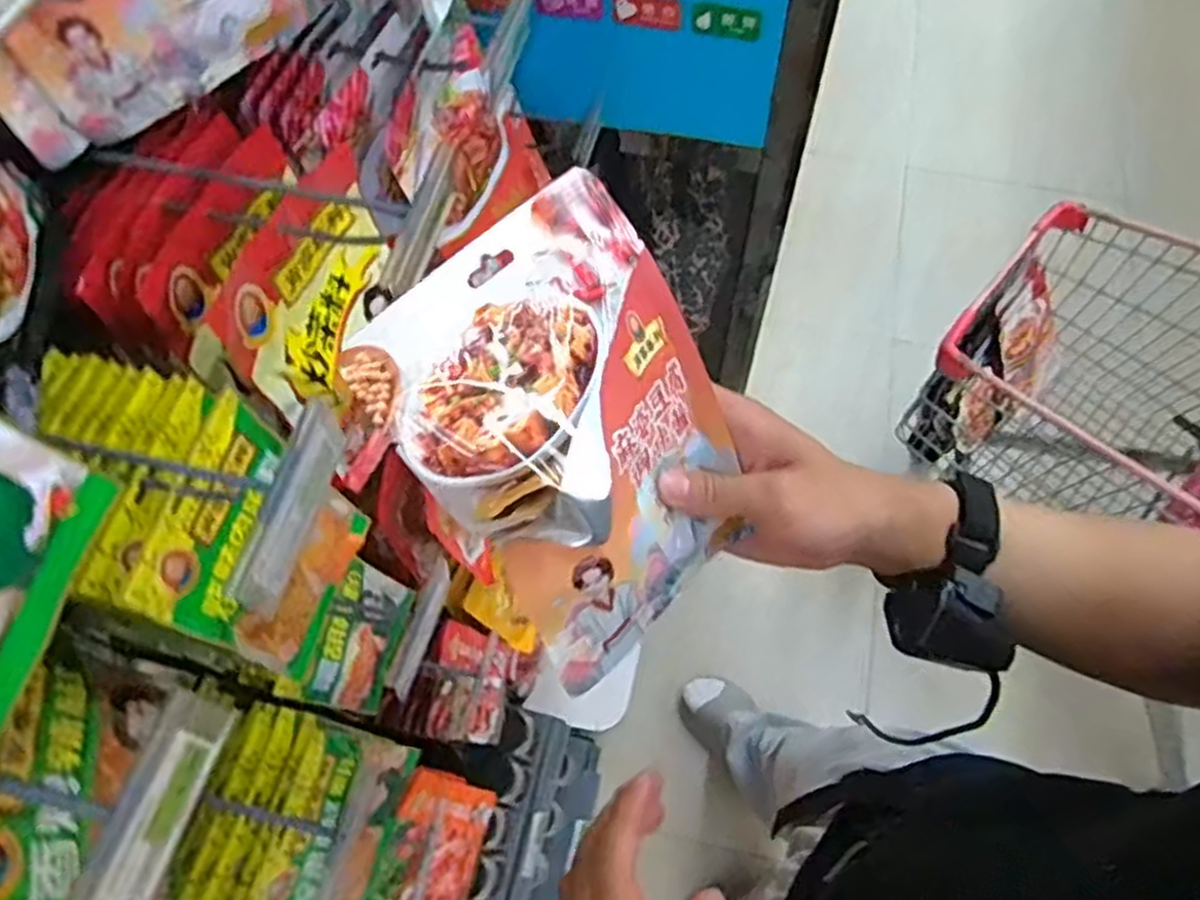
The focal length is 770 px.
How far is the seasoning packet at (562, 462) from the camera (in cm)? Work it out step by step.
Endpoints: (430, 274), (679, 594)
Real span ≈ 17.8 cm
Apparent span = √((679 − 430)² + (594 − 274)²) = 405 px
Distance = focal length × real span / apparent span = 770 × 17.8 / 405 = 33.8 cm
